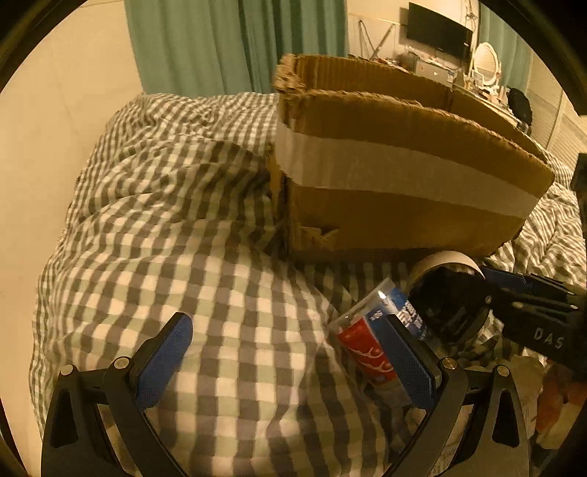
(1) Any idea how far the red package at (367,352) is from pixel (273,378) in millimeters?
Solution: They're about 66 mm apart.
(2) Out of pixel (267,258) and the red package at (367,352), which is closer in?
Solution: Going with the red package at (367,352).
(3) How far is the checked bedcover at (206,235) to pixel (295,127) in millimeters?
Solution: Roughly 96 mm in a straight line.
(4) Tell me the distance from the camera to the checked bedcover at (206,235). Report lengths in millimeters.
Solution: It's 151 mm away.
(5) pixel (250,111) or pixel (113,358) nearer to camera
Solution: It's pixel (113,358).
